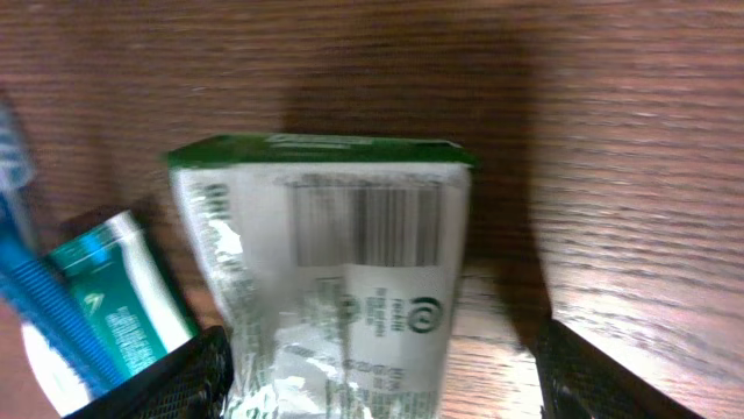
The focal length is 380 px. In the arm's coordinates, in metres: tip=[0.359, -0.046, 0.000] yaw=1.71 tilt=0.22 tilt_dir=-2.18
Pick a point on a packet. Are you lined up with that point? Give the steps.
Packet: at (323, 215)
Where the gripper would land: (367, 346)
Error right in the image ≈ -0.006 m
Error up in the image ≈ 0.039 m
Image right, in the arm's axes = (cos(yaw), sin(yaw)) = (cos(1.71), sin(1.71)) = (-0.139, 0.990)
Image up, in the arm's axes = (-sin(yaw), cos(yaw)) = (-0.990, -0.139)
Move = error right · image right + error up · image up = -0.006 · (-0.139, 0.990) + 0.039 · (-0.990, -0.139) = (-0.038, -0.011) m
Target = tip + move = (0.359, -0.046) + (-0.038, -0.011) = (0.321, -0.057) m
Distance to move = √((-0.038)² + (-0.011)²) = 0.040 m
Lined up (within 0.02 m)? 0.040 ≥ 0.02, so no
